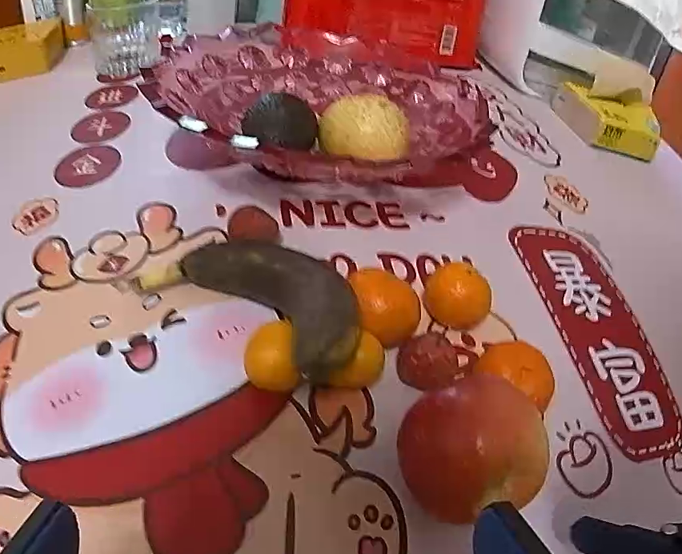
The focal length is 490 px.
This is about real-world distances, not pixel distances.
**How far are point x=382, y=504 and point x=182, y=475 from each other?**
0.094 meters

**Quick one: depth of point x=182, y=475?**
0.201 meters

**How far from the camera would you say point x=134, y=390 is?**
0.226 meters

